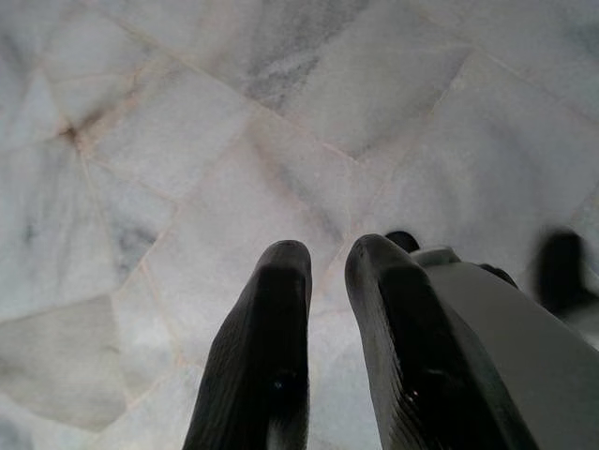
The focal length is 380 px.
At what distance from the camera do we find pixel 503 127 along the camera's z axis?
1.968ft

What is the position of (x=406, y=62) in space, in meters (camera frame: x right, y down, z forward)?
(0.175, -0.267, 0.621)

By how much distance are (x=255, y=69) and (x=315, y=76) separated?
107mm

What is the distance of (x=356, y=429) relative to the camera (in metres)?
0.64

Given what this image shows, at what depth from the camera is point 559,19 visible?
583mm

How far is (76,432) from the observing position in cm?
76.2

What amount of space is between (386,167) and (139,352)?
1.875ft

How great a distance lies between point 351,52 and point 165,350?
63.0 centimetres

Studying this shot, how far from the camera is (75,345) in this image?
752mm

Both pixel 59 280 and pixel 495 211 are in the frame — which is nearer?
pixel 495 211

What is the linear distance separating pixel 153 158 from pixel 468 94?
0.56 m

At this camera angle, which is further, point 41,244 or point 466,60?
point 41,244

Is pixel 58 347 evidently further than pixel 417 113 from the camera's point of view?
Yes

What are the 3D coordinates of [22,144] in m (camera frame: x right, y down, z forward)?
(-0.555, -0.161, 0.763)

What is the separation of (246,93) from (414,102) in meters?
0.29

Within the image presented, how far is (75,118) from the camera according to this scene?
738 millimetres

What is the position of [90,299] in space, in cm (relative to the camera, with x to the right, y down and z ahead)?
(-40.7, 14.5, 74.2)

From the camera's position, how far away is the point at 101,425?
0.75 m

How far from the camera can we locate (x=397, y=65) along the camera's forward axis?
623 millimetres

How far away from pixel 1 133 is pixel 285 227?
0.62 m

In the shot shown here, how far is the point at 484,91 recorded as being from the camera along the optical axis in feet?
1.98
